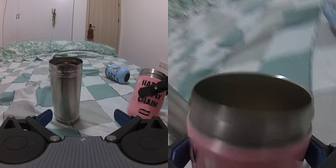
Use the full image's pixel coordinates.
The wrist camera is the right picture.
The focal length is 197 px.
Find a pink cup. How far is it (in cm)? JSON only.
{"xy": [250, 151], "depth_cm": 8.7}
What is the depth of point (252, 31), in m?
0.465
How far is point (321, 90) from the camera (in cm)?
25.0
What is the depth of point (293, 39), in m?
0.374
